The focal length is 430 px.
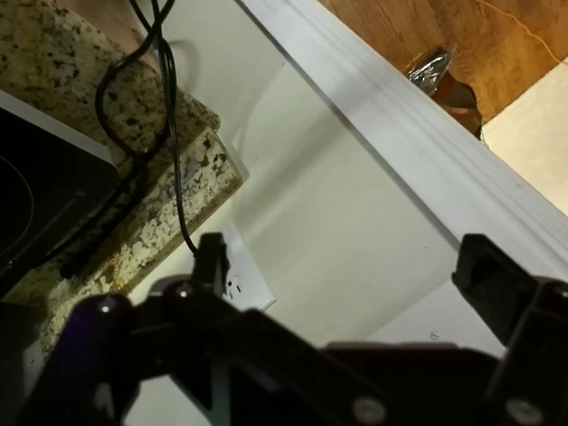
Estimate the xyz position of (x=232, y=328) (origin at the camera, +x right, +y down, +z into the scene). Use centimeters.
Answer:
(-1.1, 2.5, 9.2)

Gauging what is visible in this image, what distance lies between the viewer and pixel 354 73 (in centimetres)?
48.0

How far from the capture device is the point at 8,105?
38.4cm

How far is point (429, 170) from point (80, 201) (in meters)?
0.372

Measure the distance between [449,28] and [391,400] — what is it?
2212 millimetres

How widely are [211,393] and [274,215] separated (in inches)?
15.47

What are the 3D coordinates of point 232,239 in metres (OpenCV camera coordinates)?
(-0.062, 0.031, 0.513)

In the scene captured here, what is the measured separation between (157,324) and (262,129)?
1.496 ft

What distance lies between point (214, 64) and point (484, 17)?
1.854 metres

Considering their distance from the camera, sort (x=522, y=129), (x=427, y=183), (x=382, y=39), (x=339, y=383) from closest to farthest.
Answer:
(x=339, y=383) < (x=427, y=183) < (x=382, y=39) < (x=522, y=129)

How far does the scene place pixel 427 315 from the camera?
369mm

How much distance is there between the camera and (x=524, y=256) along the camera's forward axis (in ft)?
1.099

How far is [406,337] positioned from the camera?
373mm

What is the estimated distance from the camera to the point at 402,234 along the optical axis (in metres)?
0.404

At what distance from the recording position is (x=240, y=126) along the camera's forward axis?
0.569 meters

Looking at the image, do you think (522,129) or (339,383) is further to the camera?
(522,129)

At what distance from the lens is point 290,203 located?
0.485m

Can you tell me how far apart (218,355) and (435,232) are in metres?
0.331

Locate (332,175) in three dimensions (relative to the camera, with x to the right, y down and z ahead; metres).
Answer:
(0.051, -0.040, 0.467)

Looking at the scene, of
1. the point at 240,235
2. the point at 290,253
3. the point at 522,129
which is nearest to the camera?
the point at 290,253

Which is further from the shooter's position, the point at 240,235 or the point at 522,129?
the point at 522,129

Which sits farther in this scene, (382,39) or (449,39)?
(449,39)

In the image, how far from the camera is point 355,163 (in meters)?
0.457
